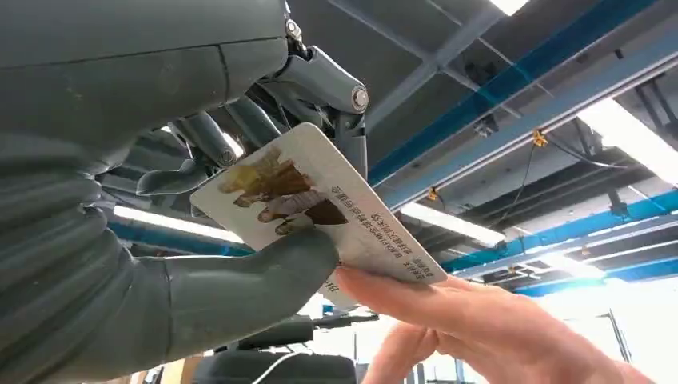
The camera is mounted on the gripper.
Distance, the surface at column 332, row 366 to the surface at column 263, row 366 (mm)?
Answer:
100 millimetres.
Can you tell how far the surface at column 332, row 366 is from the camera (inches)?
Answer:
19.7 inches.
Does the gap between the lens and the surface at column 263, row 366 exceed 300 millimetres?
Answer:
Yes.
